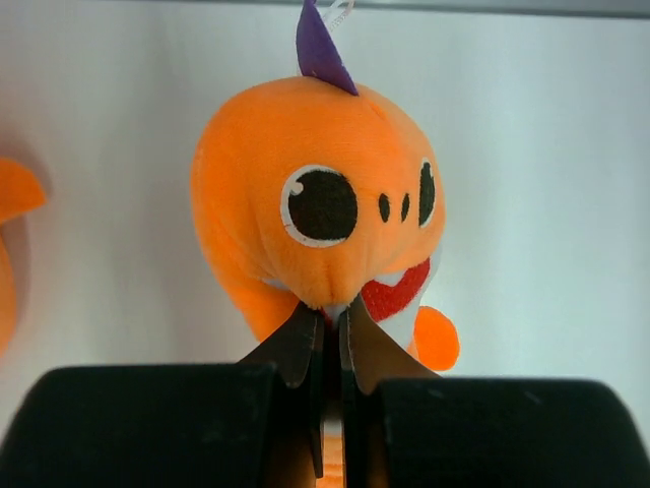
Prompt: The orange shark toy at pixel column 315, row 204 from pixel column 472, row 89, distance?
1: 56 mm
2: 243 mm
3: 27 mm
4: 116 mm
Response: 2: 243 mm

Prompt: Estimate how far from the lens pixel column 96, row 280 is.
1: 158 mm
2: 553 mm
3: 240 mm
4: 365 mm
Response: 3: 240 mm

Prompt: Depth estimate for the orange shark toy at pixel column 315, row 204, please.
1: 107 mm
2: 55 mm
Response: 1: 107 mm

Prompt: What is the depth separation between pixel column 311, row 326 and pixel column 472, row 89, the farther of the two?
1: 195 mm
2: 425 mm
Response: 1: 195 mm

